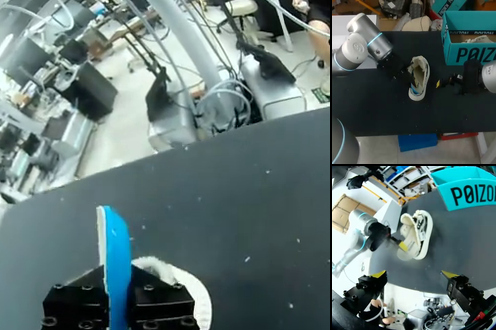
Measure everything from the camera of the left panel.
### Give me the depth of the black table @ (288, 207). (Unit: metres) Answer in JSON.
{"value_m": 0.148}

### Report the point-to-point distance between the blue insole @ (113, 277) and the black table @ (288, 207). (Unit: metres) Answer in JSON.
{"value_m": 0.144}

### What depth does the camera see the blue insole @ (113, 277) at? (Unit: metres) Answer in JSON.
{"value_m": 0.081}

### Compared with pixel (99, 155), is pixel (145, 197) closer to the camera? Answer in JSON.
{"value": true}

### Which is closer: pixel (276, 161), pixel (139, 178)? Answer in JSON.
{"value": "pixel (276, 161)"}

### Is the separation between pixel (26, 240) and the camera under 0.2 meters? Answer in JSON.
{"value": false}

